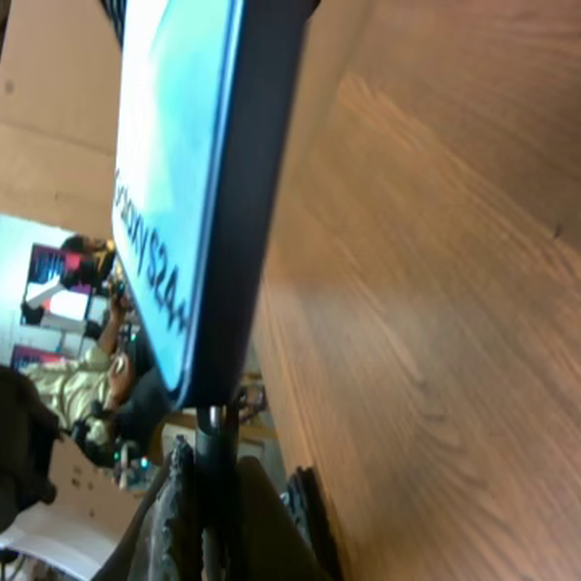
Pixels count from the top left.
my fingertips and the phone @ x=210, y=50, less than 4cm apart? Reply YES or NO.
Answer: NO
